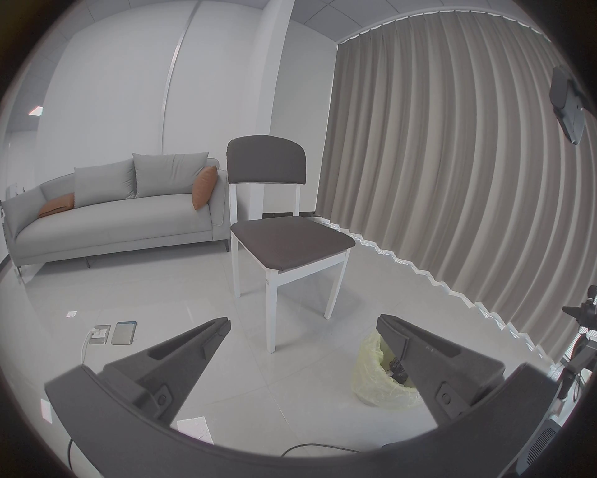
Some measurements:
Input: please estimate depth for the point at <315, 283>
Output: 102.6 cm or so.
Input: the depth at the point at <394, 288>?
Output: Roughly 102.7 cm.
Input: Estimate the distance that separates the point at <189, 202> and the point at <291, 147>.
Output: I get 79.8 cm.
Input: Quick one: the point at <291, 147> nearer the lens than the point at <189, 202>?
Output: yes
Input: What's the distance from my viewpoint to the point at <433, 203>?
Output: Depth: 114.0 cm.
